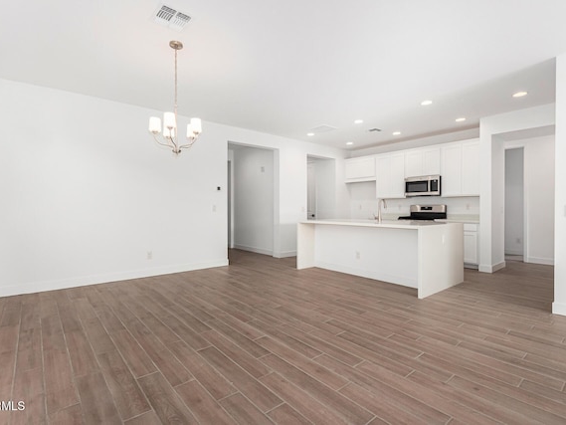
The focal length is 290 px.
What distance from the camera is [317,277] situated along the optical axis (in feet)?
15.3

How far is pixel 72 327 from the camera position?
8.57 ft

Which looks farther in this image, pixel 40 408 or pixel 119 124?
pixel 119 124

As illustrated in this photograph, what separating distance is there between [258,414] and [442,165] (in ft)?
19.4

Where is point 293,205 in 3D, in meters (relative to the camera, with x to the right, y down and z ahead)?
(0.24, -0.16, 6.82)

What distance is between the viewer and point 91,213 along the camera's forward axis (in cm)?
408

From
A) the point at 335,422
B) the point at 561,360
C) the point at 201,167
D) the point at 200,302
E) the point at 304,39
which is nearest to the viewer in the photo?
the point at 335,422

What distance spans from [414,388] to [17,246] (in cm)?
454

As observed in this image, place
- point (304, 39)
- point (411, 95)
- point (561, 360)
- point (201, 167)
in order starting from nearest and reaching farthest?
point (561, 360) < point (304, 39) < point (411, 95) < point (201, 167)

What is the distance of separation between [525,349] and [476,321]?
0.57 metres

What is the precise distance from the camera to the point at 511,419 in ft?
5.06

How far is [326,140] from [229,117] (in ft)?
8.92

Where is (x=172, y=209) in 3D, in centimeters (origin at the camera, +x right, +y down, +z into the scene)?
(-188, -5, 487)

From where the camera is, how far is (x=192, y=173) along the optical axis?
5107 mm

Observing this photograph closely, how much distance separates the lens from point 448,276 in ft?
13.6

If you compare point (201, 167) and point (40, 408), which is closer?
point (40, 408)

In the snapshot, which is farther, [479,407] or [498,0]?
[498,0]

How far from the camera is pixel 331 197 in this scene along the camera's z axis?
25.5 feet

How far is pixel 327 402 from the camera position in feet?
5.39

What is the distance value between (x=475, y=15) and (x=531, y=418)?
2.83 metres

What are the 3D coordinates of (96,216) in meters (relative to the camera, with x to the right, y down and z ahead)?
(-2.70, 0.06, 4.13)

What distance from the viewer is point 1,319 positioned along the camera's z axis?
275cm

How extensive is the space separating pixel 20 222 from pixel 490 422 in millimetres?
4923
